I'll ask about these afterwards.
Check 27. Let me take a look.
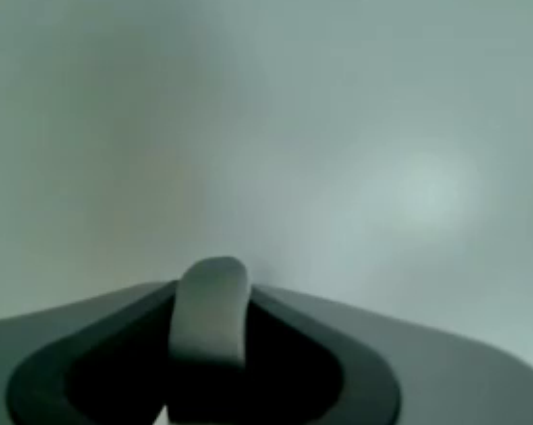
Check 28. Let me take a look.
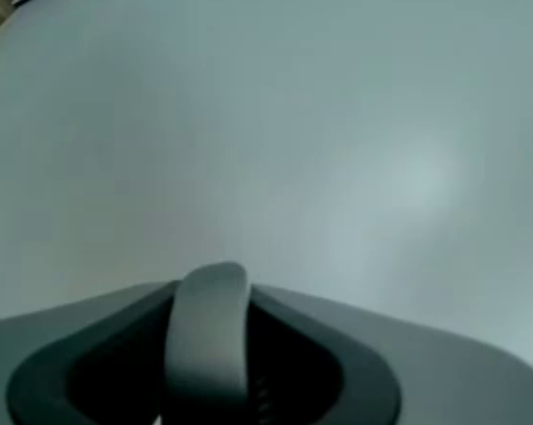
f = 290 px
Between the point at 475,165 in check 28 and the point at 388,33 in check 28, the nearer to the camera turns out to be the point at 475,165 in check 28.
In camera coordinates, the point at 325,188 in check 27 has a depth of 16.6 centimetres.
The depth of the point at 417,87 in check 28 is 28.7 centimetres.
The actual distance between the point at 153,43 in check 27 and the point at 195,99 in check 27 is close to 7.8 centimetres.
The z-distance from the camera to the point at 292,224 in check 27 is 16.7 centimetres.
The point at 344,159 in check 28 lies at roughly 28.0 centimetres from the camera.
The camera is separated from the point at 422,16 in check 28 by 31.0 centimetres.
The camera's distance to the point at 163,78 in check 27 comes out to 19.6 centimetres.
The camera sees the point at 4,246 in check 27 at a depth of 19.8 centimetres.
